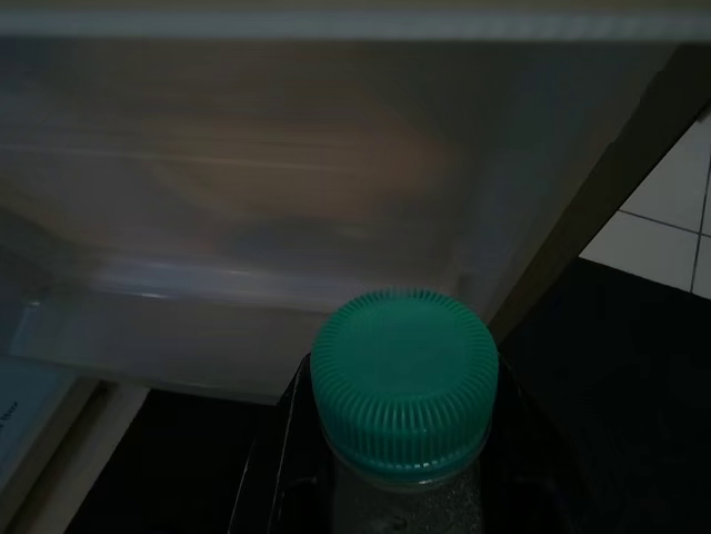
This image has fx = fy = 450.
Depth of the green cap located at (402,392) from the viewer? around 6.6 cm
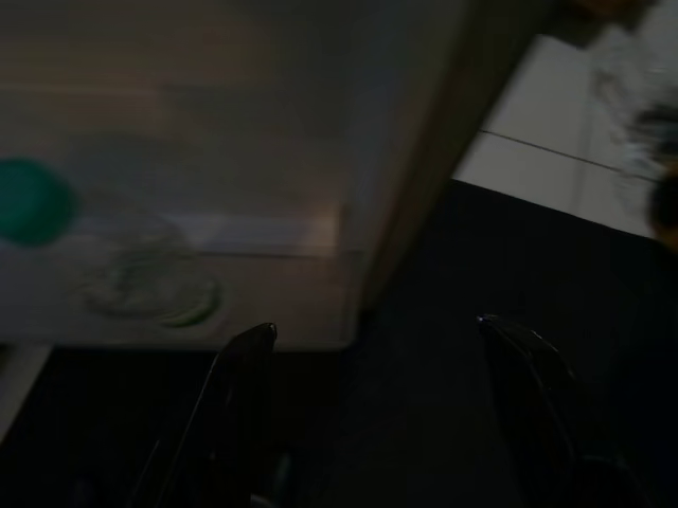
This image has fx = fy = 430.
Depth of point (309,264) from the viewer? around 32.3 cm
